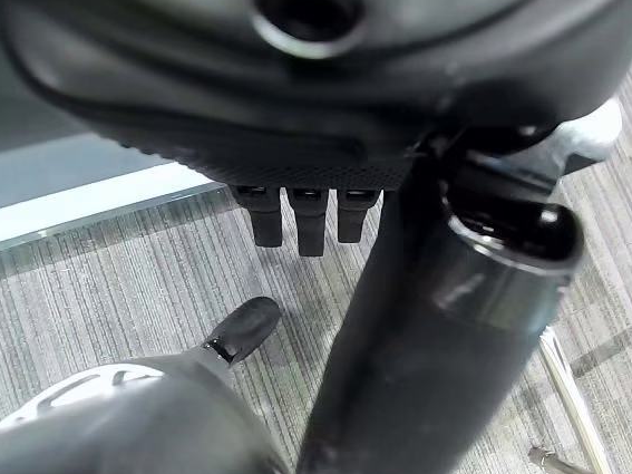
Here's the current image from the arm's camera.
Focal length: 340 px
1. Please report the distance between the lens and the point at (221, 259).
Roughly 59 centimeters.
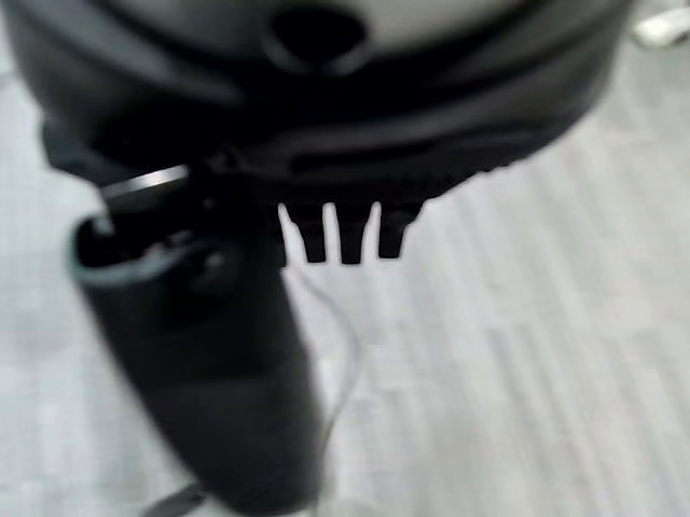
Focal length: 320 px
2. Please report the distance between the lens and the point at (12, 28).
Roughly 4 centimeters.
